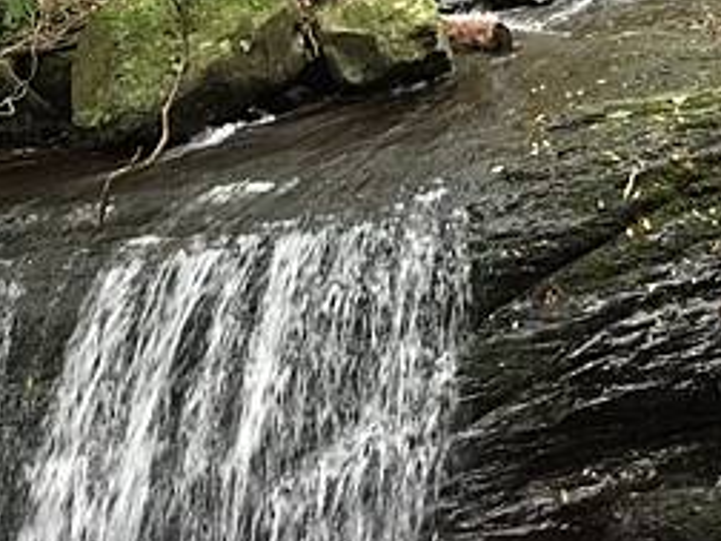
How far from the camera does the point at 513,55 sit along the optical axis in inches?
409

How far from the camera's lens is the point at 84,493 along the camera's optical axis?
6.35 meters

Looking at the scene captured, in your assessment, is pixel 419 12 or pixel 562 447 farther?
pixel 419 12

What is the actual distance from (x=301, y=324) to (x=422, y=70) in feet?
11.2

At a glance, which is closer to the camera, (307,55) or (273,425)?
(273,425)

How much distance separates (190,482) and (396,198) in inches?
78.3

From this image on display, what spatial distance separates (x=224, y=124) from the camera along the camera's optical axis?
9.10 m

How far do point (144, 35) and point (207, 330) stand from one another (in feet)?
9.29

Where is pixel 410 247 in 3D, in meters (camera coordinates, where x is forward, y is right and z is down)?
(6.93, 0.25, -0.12)

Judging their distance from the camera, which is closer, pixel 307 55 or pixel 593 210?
pixel 593 210

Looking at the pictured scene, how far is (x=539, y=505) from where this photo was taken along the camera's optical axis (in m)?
6.31

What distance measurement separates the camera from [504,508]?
6328 mm

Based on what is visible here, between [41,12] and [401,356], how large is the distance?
4.32 meters

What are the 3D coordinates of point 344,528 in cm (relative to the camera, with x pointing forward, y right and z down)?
(634, -8, 120)

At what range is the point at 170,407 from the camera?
21.6 feet

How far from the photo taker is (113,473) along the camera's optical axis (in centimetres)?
642

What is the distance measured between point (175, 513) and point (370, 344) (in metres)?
1.26

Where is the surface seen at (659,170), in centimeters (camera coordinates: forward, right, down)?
(701, 151, -52)

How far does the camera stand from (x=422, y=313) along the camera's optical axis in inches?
264

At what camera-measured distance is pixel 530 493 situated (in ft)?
20.8

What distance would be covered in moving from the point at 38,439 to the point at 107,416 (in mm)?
354
